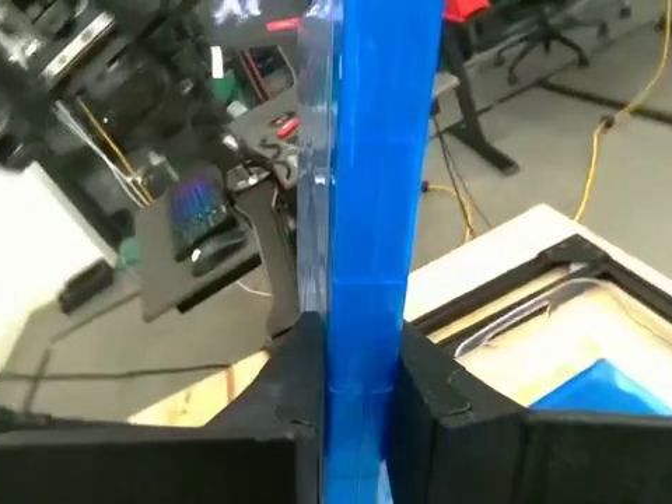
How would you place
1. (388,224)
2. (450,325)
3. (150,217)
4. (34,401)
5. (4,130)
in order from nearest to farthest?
(388,224)
(4,130)
(450,325)
(150,217)
(34,401)

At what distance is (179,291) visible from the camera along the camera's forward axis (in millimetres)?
893

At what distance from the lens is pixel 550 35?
10.682 feet

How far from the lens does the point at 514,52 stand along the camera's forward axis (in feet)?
11.389

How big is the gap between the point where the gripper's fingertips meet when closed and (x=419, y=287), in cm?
62.3

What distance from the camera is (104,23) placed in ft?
0.849

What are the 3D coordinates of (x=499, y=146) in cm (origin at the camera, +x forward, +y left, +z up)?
(269.4, -93.4, 60.9)

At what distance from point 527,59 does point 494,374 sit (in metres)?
3.541

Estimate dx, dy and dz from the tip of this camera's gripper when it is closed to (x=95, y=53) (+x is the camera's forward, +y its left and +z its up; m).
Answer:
(0.154, 0.148, 0.139)

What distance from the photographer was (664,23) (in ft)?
9.651

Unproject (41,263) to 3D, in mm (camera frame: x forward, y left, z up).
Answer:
(3255, 2232, -90)

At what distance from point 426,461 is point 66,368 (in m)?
3.254

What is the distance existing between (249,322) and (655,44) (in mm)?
2871

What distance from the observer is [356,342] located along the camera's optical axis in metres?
0.080

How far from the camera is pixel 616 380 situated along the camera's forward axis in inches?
18.88

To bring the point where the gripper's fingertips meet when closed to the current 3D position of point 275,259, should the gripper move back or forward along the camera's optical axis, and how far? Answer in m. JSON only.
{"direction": "forward", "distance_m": 0.483}

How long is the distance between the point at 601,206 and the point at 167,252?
178.3 centimetres

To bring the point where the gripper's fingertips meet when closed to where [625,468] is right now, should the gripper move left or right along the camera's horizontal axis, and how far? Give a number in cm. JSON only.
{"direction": "right", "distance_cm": 2.0}

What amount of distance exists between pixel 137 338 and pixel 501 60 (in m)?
3.263

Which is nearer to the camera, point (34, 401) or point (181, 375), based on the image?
point (181, 375)

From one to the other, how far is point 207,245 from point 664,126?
226.8 centimetres

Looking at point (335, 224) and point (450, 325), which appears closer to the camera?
point (335, 224)

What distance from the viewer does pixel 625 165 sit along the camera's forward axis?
83.26 inches

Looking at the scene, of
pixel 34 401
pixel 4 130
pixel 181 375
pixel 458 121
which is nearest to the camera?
pixel 4 130

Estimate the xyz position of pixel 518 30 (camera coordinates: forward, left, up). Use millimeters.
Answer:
(3365, -1307, 1599)

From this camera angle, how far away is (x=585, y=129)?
2458 mm

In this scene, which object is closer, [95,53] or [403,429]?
[403,429]
